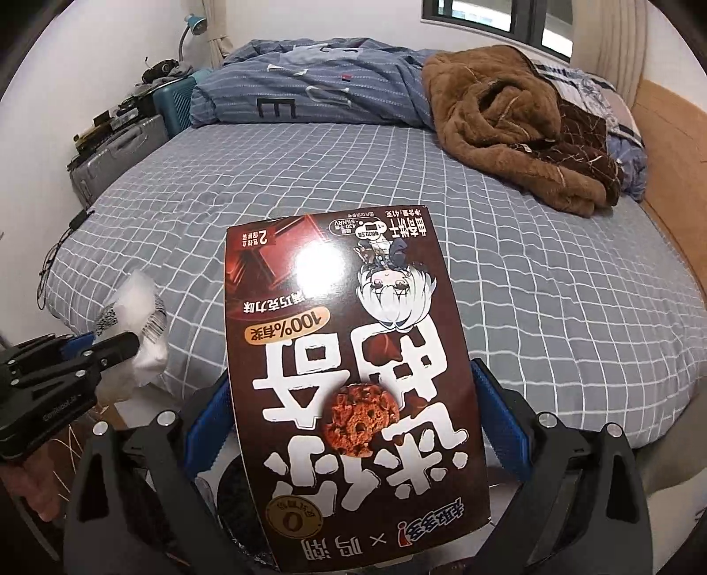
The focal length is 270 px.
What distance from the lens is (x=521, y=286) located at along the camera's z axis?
0.916 feet

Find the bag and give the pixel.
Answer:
(136, 327)

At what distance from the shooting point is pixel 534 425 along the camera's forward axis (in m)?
0.062

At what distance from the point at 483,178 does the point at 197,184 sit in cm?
59.3

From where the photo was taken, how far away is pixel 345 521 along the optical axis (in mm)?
66

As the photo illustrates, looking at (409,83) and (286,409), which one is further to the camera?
(409,83)

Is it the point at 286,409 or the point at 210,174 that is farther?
the point at 210,174

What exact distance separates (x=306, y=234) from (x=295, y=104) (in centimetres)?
84.8

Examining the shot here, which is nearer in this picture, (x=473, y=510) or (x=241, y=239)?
(x=473, y=510)

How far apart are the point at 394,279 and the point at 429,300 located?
0.016 m

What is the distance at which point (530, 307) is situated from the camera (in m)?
0.260

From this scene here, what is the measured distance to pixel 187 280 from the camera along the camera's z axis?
0.274 meters

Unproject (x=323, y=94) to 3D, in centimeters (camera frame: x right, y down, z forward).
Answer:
(-11.3, -59.6, 68.2)

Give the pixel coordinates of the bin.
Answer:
(232, 495)

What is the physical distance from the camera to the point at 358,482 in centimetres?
7.3

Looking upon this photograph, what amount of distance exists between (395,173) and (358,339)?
46.4 centimetres

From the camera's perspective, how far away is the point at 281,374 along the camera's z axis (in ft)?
0.288

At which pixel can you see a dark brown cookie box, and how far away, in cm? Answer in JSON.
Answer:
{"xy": [348, 354], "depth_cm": 9.3}

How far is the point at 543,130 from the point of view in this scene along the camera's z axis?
1.452 feet

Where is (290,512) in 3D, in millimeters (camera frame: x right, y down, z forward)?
(-23, 75, 66)
